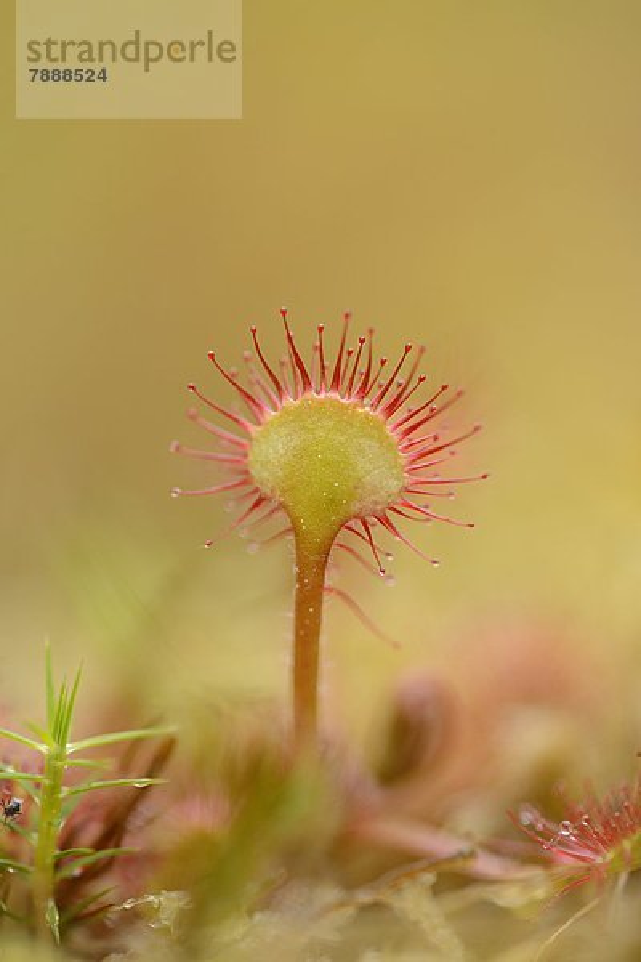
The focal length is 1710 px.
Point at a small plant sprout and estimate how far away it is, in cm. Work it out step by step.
Location: (329, 467)
Opposite edges: (306, 746), (345, 316)
Size in pixels = sqrt((345 - 306)**2 + (746 - 316)**2) = 432 px
Physical size ~ 2.2 cm
Depth = focal length * physical size / size in pixels = 1710 * 2.2 / 432 = 8.7 cm
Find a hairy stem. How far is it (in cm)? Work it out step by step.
Location: (308, 638)
Opposite edges: (303, 749), (308, 541)
Size in pixels = sqrt((308 - 303)**2 + (749 - 541)**2) = 208 px
Physical size ~ 1.1 cm
Depth = focal length * physical size / size in pixels = 1710 * 1.1 / 208 = 9.0 cm
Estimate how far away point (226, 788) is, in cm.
9.2
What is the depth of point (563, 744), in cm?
10.0
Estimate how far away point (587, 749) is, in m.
0.10
